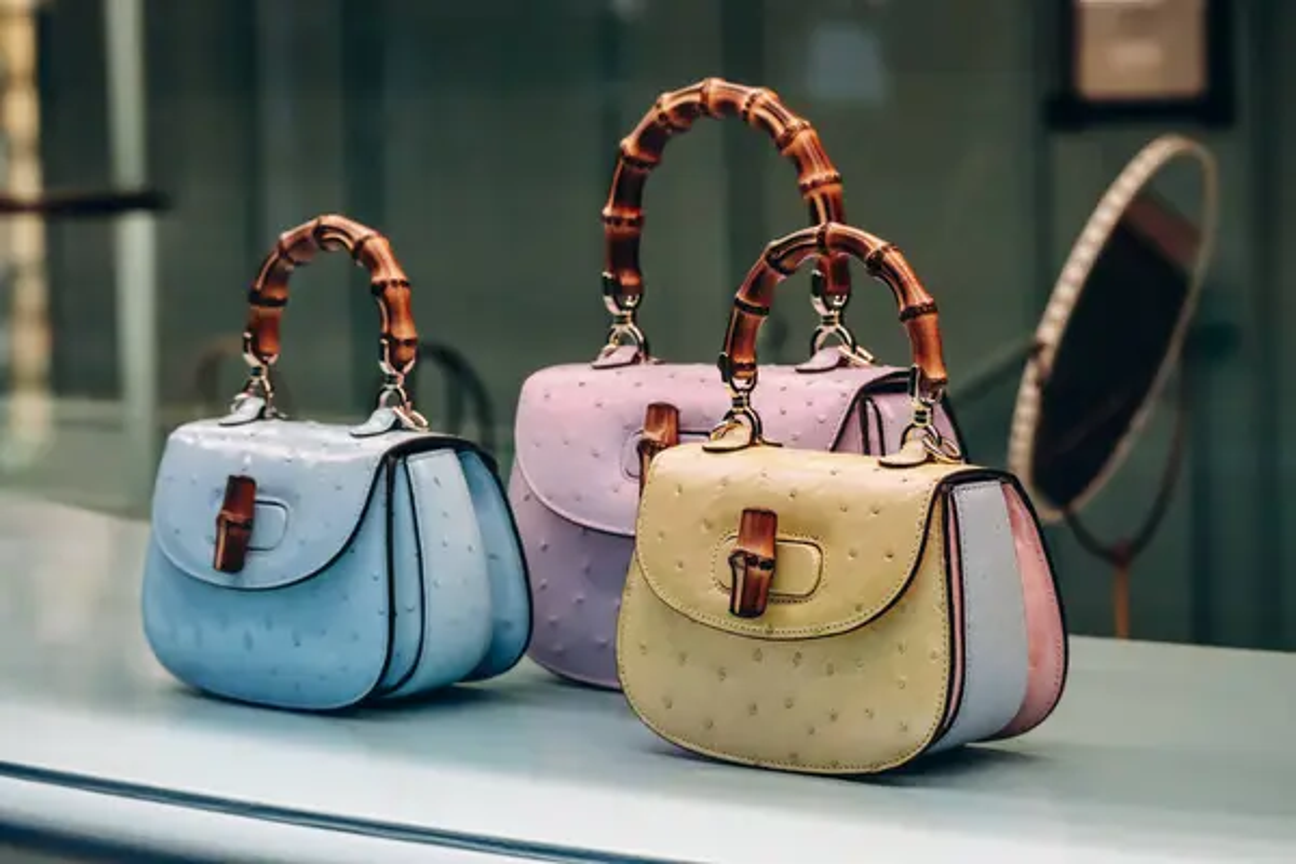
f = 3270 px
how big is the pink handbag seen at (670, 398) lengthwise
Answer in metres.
0.25

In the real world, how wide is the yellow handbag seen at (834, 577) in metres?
0.16

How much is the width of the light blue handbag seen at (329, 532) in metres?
0.15

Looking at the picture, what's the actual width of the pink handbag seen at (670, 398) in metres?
0.18

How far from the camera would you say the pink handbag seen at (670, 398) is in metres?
1.38

